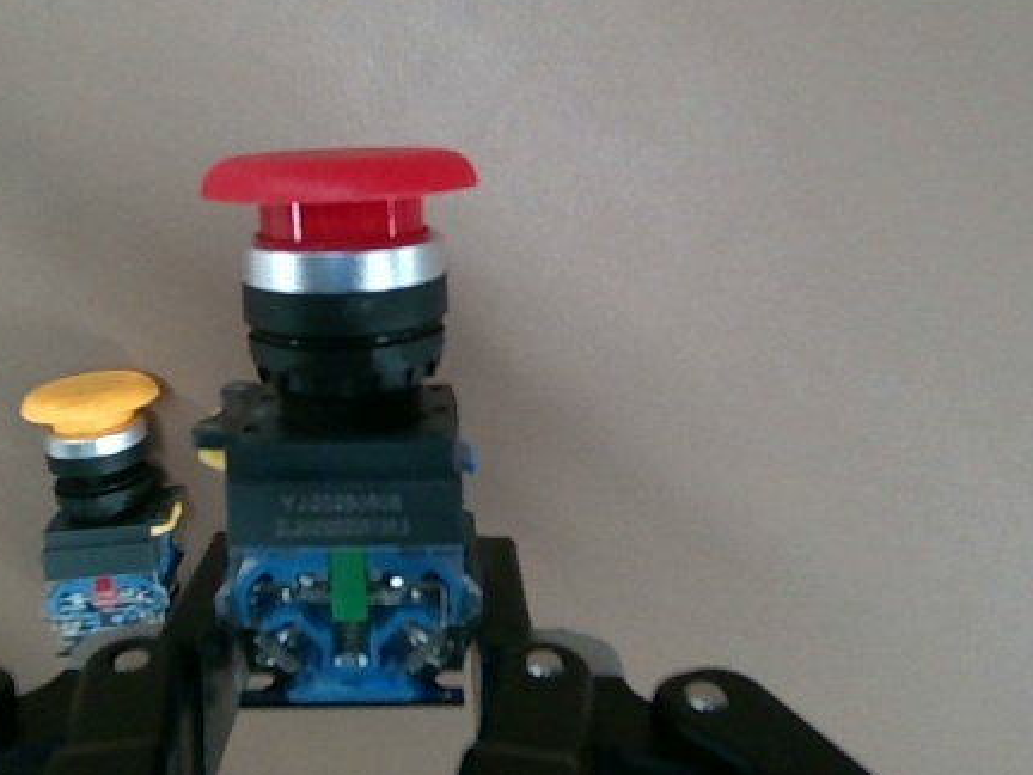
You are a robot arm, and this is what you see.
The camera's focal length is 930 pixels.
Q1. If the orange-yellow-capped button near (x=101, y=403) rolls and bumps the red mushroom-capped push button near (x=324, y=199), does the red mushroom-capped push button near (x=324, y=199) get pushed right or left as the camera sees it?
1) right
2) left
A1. 1)

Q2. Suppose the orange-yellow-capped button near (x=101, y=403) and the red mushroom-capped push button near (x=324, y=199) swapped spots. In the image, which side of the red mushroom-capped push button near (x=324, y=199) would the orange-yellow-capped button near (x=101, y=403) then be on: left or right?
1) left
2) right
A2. 2)

